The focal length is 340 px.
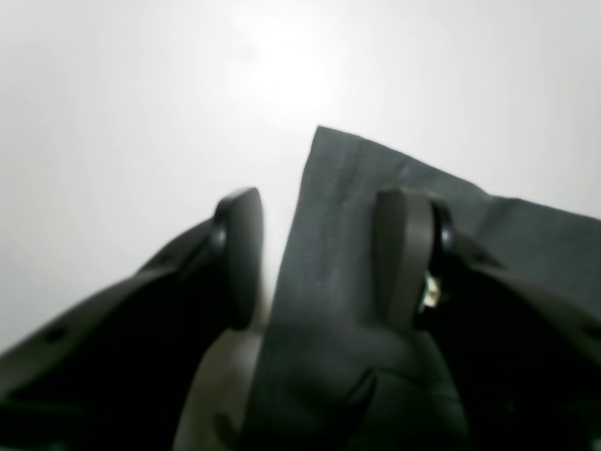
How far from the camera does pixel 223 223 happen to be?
92 mm

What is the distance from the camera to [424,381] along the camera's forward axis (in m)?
0.12

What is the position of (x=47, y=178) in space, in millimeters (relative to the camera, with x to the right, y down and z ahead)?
(-97, -18, 138)

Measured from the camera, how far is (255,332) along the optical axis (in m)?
0.13

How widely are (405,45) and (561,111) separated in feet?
0.24

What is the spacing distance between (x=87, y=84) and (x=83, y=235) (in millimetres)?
57

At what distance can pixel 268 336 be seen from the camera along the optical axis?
12.9 cm

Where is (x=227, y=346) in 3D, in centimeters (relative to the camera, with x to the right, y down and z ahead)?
(-2.8, 4.7, 13.6)

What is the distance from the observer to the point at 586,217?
0.13 m

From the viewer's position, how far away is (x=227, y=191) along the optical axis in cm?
13.8

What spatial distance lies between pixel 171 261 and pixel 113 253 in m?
0.07

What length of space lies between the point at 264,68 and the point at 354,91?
0.04 m

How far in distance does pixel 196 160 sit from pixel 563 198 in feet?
0.51

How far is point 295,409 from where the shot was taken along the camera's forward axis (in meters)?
0.13

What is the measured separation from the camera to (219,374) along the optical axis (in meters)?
0.14

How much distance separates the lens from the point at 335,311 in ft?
0.41

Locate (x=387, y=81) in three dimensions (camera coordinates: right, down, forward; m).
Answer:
(0.035, -0.057, 0.133)

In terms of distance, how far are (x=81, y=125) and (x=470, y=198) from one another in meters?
0.15
